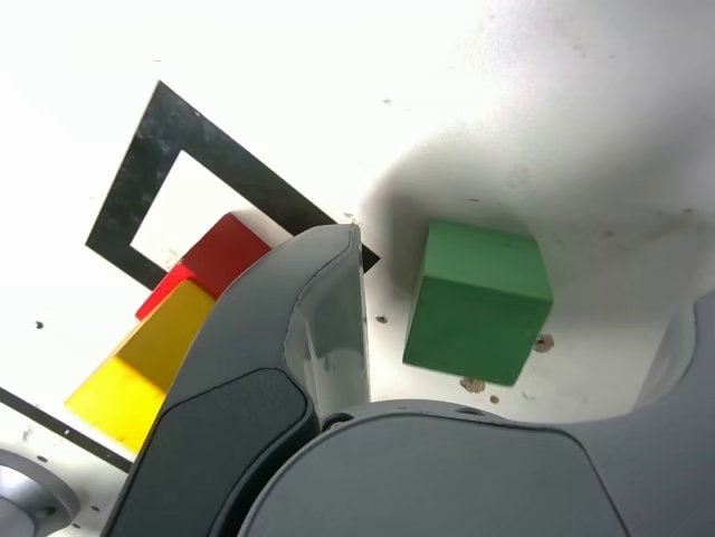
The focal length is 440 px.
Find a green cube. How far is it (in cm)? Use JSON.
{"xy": [477, 300], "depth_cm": 13.5}
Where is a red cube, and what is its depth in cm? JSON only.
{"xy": [215, 260], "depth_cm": 16.3}
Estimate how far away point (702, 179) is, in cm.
14.1
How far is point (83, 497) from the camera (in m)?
0.37
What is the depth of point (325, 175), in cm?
16.6
